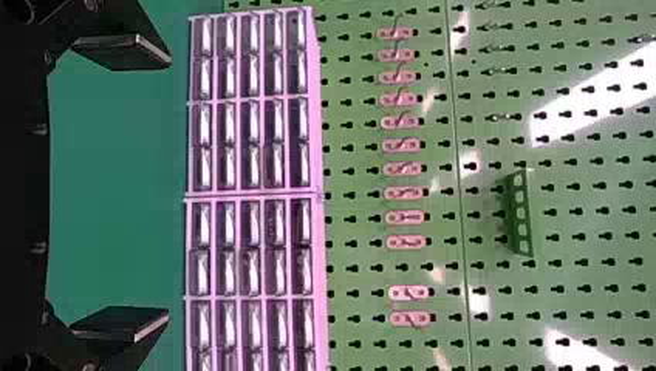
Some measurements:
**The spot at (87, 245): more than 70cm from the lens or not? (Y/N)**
N

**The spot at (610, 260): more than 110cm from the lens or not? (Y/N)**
N

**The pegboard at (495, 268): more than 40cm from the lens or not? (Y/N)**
Y

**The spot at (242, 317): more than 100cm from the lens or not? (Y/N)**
N

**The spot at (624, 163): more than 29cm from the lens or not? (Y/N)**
Y

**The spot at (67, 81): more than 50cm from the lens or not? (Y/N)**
N

